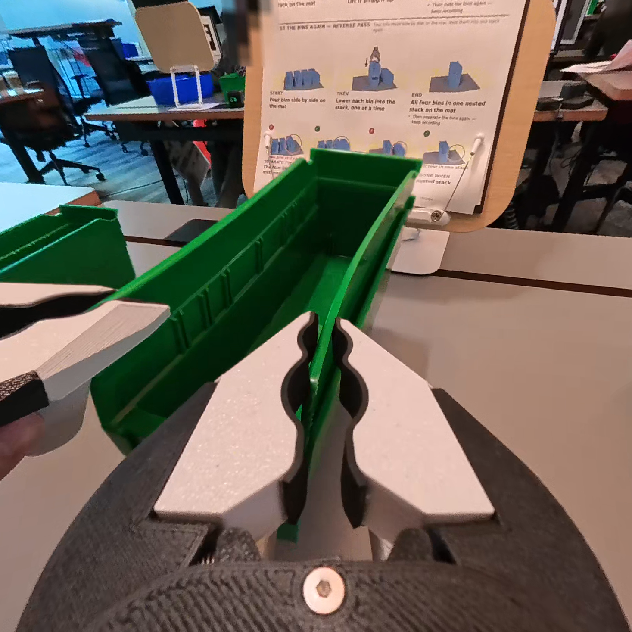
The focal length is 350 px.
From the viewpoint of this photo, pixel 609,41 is 202.4 centimetres away.
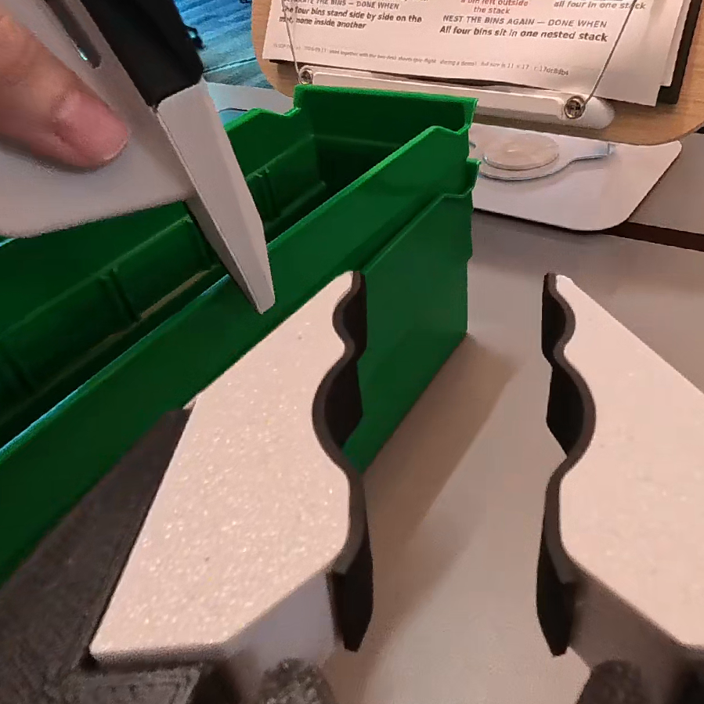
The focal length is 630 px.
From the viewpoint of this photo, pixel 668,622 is 6.0 centimetres away.
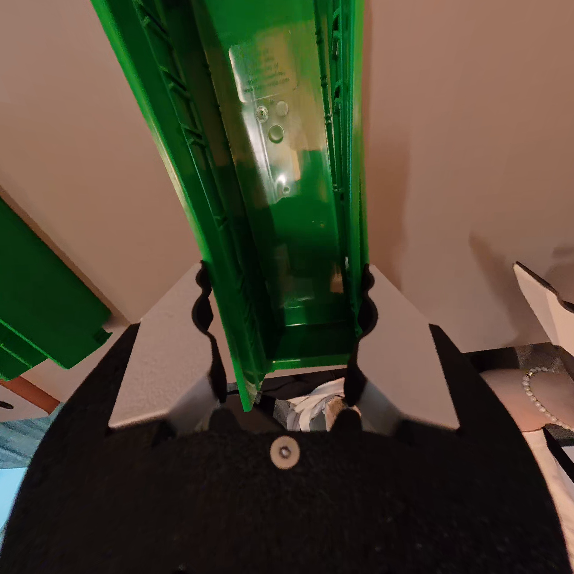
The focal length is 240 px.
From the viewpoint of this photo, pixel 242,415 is 59.3 centimetres away.
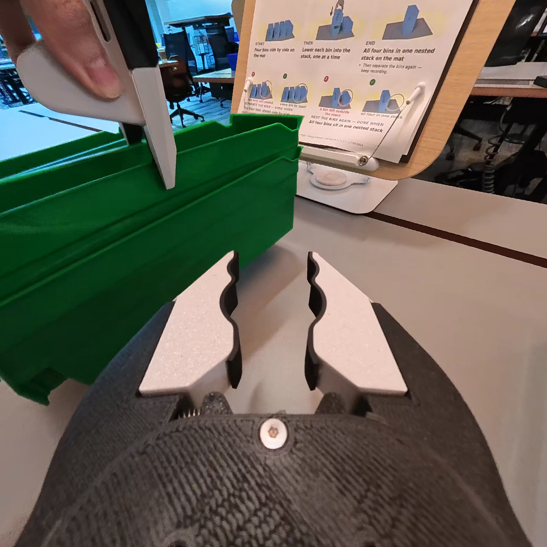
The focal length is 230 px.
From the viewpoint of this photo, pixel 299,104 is 33.6 centimetres away.
